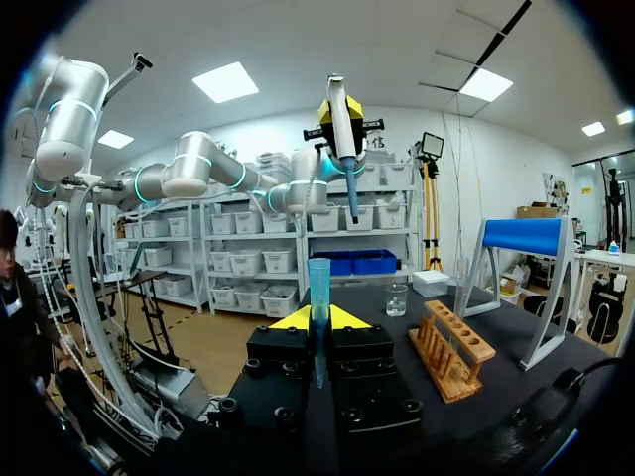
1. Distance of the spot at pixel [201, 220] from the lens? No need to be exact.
Looks like 215 cm.
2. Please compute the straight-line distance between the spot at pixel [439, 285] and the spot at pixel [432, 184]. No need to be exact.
It's about 175 cm.
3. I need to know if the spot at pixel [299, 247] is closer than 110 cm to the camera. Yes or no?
No
